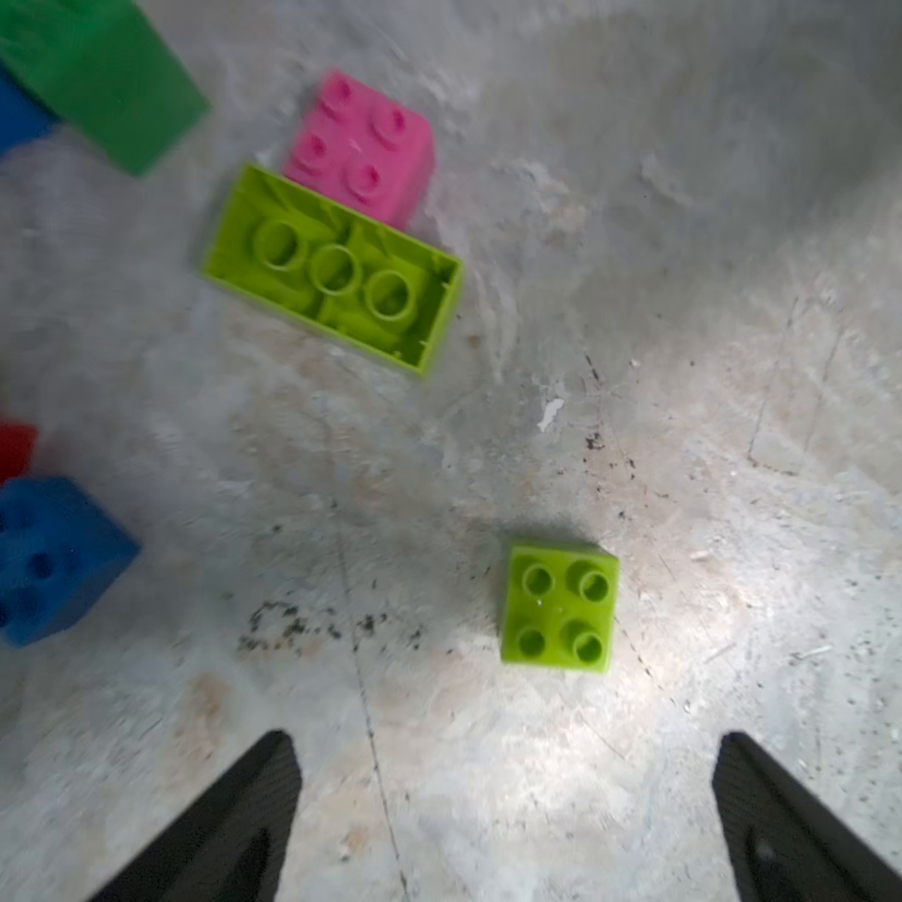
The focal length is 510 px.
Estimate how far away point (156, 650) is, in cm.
15.8
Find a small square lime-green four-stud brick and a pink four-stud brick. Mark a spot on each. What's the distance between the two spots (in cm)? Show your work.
Small square lime-green four-stud brick: pixel (563, 580), depth ≈ 14.5 cm
Pink four-stud brick: pixel (362, 158), depth ≈ 14.6 cm
Difference across the image ≈ 12.8 cm
Depth difference = 14.6 − 14.5 = 0.1 cm
Total distance = √(difference across the image² + depth difference²) = √(12.8² + 0.1²) = 12.8 cm
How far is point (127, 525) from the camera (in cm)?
15.7
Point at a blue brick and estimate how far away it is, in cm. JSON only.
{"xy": [31, 561], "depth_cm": 13.7}
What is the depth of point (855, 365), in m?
0.169
